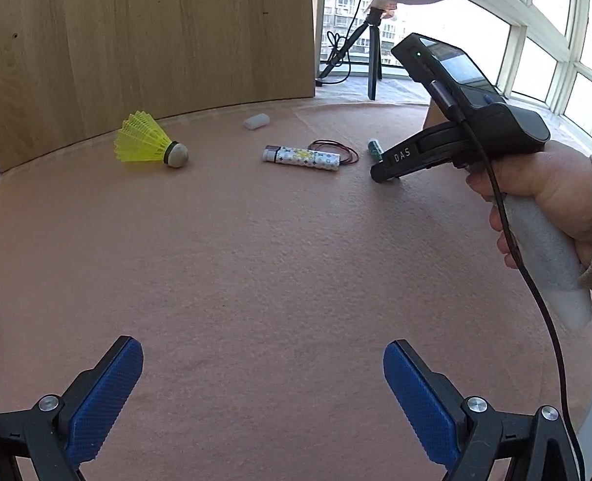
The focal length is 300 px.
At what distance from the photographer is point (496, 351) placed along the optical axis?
0.182 meters

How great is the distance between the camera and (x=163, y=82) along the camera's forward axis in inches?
14.55

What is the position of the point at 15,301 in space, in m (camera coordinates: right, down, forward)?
(-0.234, 0.050, 0.166)

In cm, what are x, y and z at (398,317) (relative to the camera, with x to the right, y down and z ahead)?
(7.3, 5.3, 19.9)

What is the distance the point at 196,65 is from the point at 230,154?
0.186 m

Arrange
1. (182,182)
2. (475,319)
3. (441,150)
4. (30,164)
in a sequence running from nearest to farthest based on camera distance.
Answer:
(441,150) < (475,319) < (182,182) < (30,164)

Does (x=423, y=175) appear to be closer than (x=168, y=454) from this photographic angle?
No

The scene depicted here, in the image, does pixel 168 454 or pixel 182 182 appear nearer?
pixel 168 454

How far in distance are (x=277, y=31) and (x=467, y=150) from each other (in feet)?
1.242

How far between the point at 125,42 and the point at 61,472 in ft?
1.549

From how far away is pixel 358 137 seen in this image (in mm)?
383

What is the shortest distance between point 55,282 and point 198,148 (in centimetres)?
22.2

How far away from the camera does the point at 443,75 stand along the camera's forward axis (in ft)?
0.548

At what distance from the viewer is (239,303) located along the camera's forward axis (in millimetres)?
197

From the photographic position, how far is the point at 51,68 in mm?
269

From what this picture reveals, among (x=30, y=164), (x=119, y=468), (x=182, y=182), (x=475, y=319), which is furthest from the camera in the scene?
(x=30, y=164)

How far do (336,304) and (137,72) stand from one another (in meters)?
0.410

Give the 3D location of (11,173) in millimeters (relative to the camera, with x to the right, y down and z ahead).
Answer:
(-427, -110, 295)

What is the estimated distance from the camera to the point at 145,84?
35.9 centimetres

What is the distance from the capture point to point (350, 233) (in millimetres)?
253

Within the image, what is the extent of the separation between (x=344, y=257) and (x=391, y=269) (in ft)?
0.131

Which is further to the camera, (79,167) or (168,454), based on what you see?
(79,167)

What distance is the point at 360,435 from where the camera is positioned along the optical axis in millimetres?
142
